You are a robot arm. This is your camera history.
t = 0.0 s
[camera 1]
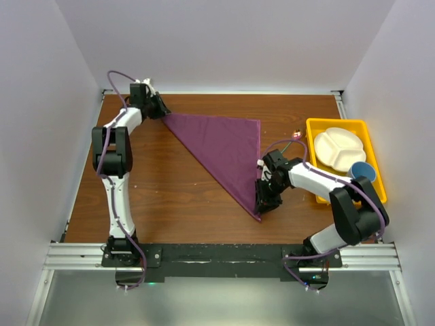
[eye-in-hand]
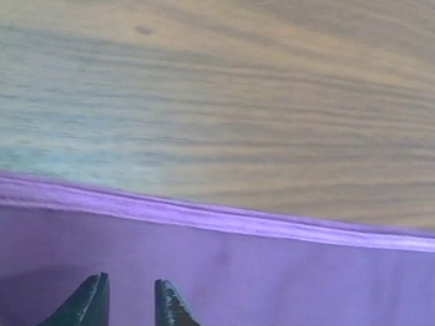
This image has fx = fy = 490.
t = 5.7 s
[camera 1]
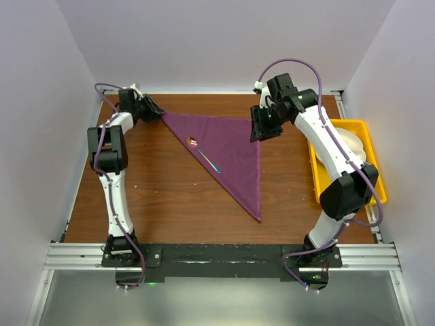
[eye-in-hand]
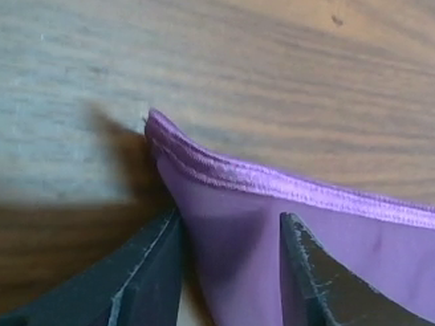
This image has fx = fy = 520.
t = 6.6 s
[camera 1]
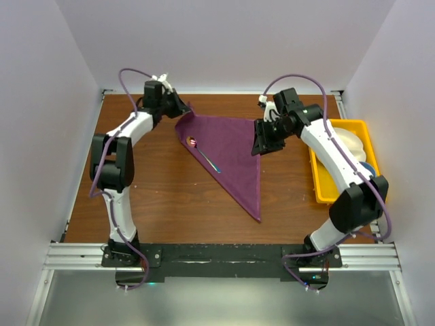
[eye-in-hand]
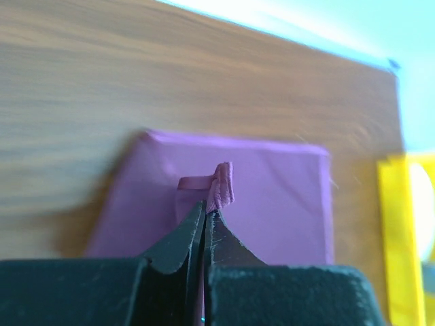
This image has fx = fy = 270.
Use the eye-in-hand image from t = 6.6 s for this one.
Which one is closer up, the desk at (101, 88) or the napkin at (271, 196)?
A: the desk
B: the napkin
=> A
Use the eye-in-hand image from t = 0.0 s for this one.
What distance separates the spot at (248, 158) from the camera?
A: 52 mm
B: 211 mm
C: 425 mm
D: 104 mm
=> B
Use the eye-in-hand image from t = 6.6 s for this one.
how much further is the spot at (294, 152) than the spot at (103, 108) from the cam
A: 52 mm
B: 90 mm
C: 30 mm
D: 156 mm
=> D
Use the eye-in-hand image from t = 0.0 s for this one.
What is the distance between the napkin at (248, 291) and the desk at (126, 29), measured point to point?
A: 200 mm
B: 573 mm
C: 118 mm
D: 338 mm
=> C
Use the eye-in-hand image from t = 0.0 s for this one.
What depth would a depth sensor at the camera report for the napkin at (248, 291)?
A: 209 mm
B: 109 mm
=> A
